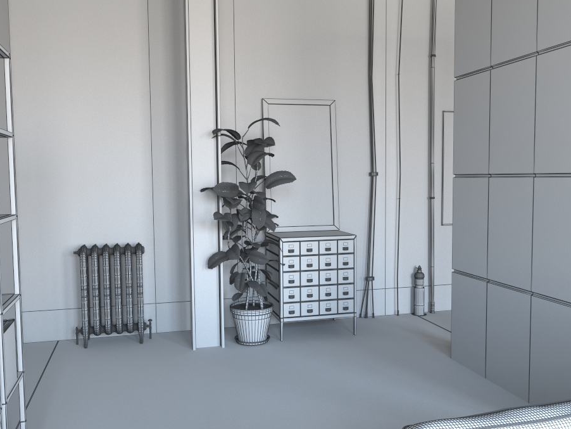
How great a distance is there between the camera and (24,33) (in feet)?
17.6

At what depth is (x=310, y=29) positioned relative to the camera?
6073 millimetres

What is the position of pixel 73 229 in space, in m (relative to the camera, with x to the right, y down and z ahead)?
(-2.11, 0.15, 5.58)

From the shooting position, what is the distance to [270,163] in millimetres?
5969

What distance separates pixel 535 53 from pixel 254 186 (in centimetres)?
231

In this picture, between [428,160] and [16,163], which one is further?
[428,160]

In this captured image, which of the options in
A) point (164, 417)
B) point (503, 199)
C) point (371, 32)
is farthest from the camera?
point (371, 32)

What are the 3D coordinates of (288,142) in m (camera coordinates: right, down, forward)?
(0.04, -0.77, 6.02)

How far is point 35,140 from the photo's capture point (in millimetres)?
5439

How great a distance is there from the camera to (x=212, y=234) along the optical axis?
5.29m

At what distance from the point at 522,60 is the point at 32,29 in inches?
172

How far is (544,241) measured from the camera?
378cm

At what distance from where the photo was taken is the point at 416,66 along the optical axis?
253 inches

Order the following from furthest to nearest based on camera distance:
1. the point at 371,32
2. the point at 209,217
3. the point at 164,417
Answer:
the point at 371,32
the point at 209,217
the point at 164,417

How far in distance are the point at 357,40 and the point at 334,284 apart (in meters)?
2.71

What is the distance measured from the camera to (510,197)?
13.5 feet

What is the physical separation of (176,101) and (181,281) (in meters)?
1.87

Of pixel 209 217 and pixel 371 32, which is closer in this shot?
pixel 209 217

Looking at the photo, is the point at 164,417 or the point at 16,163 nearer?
the point at 164,417

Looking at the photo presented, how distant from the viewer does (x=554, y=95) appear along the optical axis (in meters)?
3.67

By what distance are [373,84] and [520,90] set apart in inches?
97.9

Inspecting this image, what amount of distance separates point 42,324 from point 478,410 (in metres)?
4.12

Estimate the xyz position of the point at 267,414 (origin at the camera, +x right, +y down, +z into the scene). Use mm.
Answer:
(-123, 1363, 3817)
